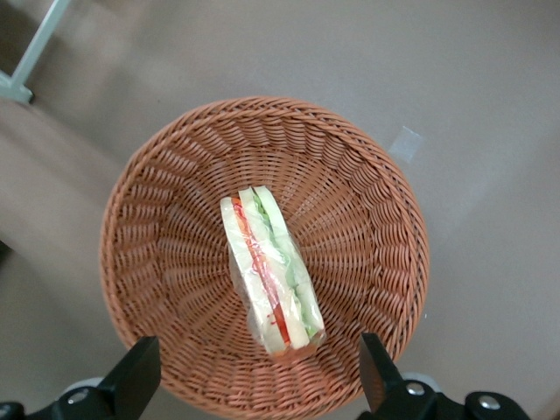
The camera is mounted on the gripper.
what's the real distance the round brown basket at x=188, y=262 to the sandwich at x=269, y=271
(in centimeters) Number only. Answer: 12.3
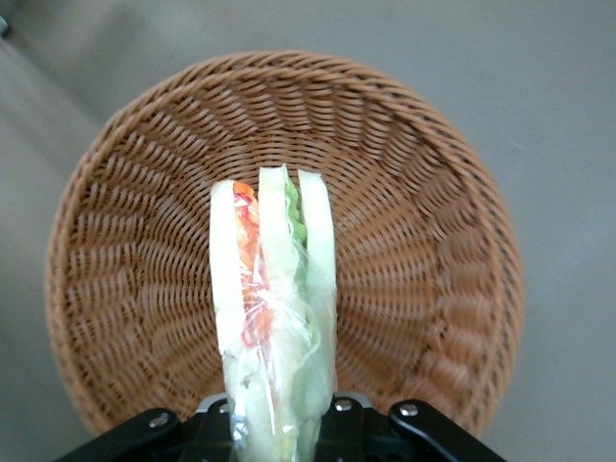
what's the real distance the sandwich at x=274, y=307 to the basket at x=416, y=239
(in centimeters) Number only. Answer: 15.9
